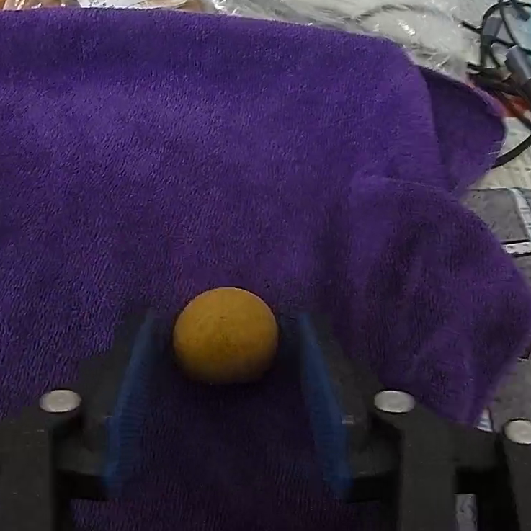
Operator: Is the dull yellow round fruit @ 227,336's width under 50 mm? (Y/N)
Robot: Y.
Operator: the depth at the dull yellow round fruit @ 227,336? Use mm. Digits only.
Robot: 107
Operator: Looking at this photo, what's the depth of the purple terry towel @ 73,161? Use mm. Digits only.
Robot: 165
